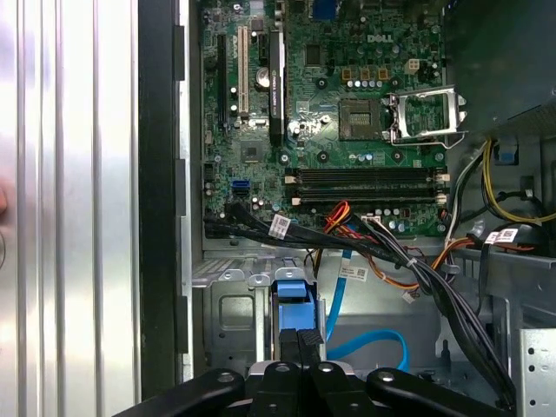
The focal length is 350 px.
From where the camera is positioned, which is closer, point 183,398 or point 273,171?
point 183,398

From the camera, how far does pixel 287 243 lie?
0.28m

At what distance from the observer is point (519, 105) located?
255mm

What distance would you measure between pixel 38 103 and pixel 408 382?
1.385ft

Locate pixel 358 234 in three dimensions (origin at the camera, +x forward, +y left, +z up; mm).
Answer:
(292, -70, -19)

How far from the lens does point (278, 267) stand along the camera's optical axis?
225 mm

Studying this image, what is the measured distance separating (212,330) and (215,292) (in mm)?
39

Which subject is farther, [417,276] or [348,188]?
[348,188]

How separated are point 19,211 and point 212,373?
35.8 centimetres

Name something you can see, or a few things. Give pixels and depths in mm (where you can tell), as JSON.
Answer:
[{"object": "loose blue flat cable", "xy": [373, 335]}, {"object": "cage wall", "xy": [230, 314], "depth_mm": 356}]

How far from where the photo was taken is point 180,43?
0.628 feet

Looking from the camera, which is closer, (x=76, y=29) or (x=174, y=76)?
(x=174, y=76)

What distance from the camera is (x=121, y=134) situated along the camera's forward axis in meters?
0.36

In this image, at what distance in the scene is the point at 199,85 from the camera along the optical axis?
0.35 meters

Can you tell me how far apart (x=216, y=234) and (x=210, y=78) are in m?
0.16

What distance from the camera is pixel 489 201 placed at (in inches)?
12.75

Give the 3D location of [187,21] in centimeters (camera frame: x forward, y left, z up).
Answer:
(19.6, 5.1, 10.9)

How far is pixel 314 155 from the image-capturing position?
1.139 feet
